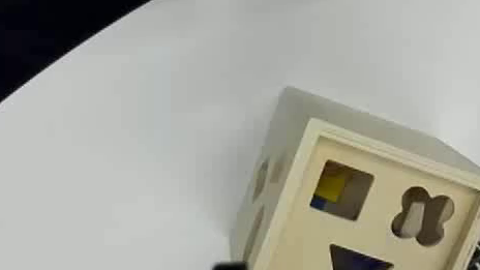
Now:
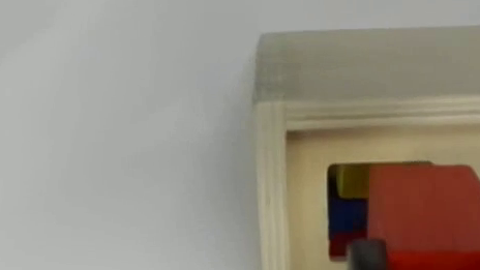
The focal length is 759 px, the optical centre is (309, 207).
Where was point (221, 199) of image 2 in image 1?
[226, 169]
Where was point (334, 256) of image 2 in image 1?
[312, 206]
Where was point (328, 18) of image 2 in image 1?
[326, 90]
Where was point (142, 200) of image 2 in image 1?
[179, 152]
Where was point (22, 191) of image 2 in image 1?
[110, 121]
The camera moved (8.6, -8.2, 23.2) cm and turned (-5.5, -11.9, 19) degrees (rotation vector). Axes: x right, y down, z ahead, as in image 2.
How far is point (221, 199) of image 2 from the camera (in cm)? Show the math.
Same point in image 1: (226, 169)
Lens distortion: small
Corrected for the turn = (226, 169) rotated by (5.5, 11.9, -19) degrees = (361, 100)
Parallax in x = 361 − 221 = 140 px
Pixels from centre = 361 − 309 = 52 px
Depth = (focal length × move right − pixels from centre × move ahead) / parallax = (759 × 8.6 − 52 × 23.2) / 140 = (6527.4 − 1206.4) / 140 = 5321 / 140 = 38.0 cm
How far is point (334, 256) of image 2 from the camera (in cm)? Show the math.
Same point in image 1: (312, 206)
Lens distortion: small
Corrected for the turn = (312, 206) rotated by (5.5, 11.9, -19) degrees = (457, 106)
Parallax in y = 106 − 256 = -150 px
Pixels from centre = 106 − 207 = -101 px
Depth = (focal length × move down − pixels from centre × move ahead) / parallax = (759 × (-8.2) − (-101) × 23.2) / (-150) = (-6223.8 − (-2343.2)) / (-150) = -3880.6 / (-150) = 25.9 cm
